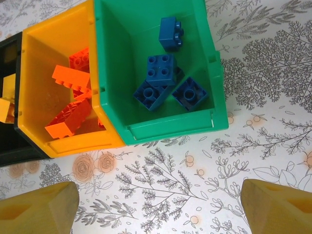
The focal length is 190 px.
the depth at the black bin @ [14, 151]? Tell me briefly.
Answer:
Roughly 27.7 cm.
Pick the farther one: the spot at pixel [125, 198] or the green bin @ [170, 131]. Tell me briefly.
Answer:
The spot at pixel [125, 198], by depth.
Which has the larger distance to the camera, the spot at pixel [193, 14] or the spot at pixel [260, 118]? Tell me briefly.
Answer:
Looks like the spot at pixel [193, 14].
